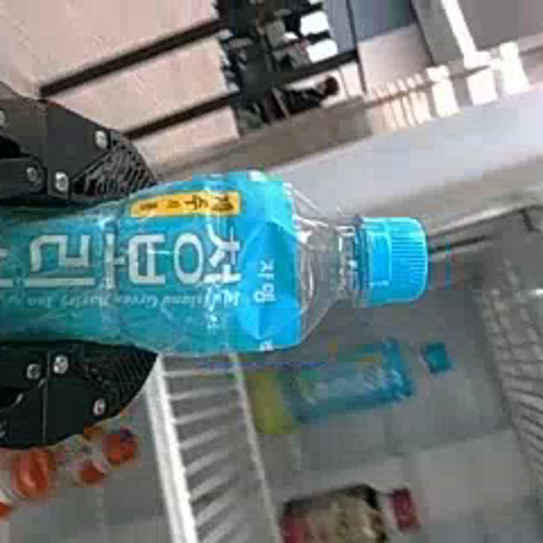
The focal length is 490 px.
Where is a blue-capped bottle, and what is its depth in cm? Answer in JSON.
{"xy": [204, 265], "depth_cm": 14.2}
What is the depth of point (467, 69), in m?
0.787
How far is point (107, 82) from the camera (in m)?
1.639
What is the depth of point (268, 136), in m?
0.832
